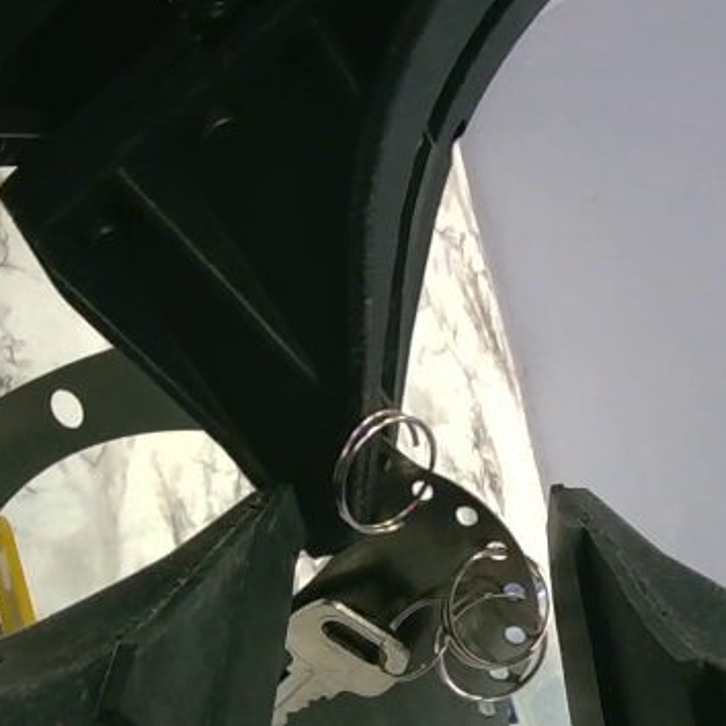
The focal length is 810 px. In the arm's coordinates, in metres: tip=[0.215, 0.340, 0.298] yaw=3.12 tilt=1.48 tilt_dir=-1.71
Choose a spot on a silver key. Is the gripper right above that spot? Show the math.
Silver key: at (341, 653)
Spot straight below the gripper: (386, 519)
Gap right in the image: about 0.010 m (measured in the arm's xy plane; from this camera angle, the point appears left of the landing spot)
Gap up in the image: about -0.020 m
Image right, in the arm's axes = (cos(yaw), sin(yaw)) = (cos(3.12), sin(3.12)) = (-1.000, 0.022)
Image up, in the arm's axes = (-sin(yaw), cos(yaw)) = (-0.022, -1.000)
Move = gap right * image right + gap up * image up = 0.010 * (-1.000, 0.022) + (-0.020) * (-0.022, -1.000) = (-0.010, 0.020) m
New position = tip + move = (0.215, 0.340) + (-0.010, 0.020) = (0.205, 0.360) m
Length of the move = sqrt((-0.010)^2 + 0.020^2) = 0.022 m
Lined up (within 0.02 m)? 0.022 >= 0.02, so no
